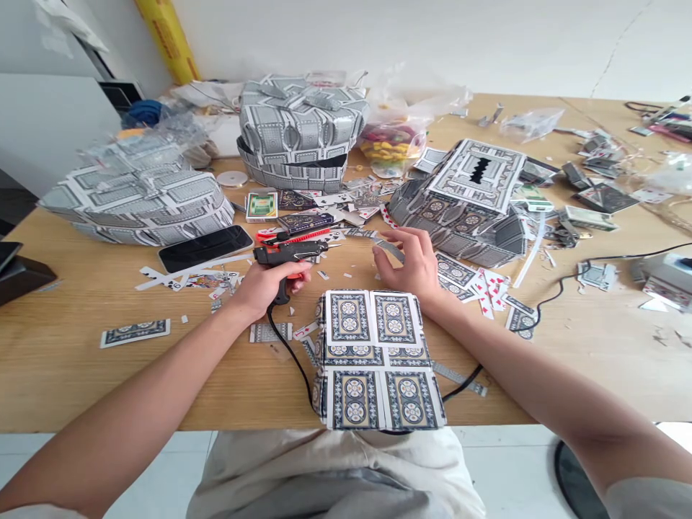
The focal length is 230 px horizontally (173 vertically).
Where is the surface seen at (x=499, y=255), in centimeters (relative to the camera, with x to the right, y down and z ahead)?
(24.5, -0.9, 39.4)

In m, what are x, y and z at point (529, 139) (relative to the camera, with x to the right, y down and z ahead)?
(0.534, -0.467, 0.722)

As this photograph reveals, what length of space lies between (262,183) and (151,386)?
0.479m

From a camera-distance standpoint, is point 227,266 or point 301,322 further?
point 227,266

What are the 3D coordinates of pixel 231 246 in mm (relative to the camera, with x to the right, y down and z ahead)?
(-237, -37, 443)

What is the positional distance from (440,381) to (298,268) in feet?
0.886

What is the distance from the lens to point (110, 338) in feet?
0.915

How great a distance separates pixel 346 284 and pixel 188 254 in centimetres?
30.9

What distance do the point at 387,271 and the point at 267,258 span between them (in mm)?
171

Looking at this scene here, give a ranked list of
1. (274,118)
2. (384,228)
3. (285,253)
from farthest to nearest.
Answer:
(384,228), (274,118), (285,253)

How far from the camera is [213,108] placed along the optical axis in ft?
2.075

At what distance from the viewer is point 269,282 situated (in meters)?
0.267

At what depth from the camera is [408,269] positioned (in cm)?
31.1

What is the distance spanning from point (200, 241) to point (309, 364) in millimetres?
342

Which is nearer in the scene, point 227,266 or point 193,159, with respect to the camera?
point 227,266

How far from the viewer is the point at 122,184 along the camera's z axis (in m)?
0.301

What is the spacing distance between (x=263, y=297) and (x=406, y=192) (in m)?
0.365

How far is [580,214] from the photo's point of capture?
532mm

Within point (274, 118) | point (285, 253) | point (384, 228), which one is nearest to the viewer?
point (285, 253)

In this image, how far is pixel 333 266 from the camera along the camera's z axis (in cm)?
38.9

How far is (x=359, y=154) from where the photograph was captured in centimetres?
55.3

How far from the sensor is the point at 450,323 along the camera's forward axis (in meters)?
0.325

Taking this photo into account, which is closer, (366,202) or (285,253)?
(285,253)
